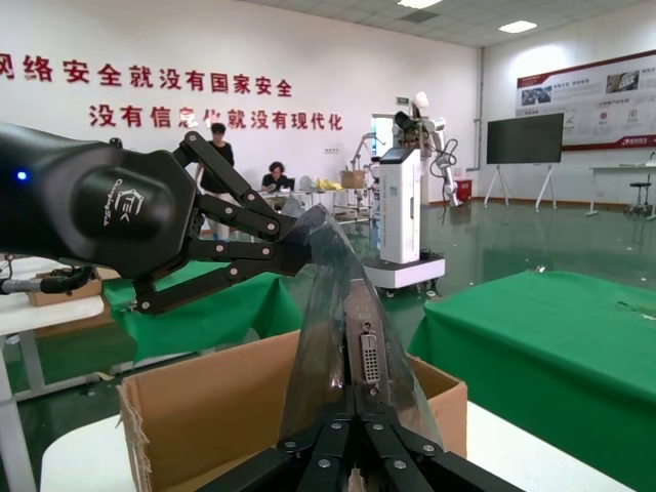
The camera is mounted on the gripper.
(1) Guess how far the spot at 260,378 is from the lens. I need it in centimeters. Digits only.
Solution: 54
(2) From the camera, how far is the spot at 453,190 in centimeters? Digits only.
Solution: 330
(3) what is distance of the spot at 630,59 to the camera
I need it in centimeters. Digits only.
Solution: 569
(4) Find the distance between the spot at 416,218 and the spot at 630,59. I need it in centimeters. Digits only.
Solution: 500
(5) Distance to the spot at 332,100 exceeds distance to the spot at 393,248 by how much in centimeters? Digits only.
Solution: 315
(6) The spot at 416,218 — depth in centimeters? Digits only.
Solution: 325
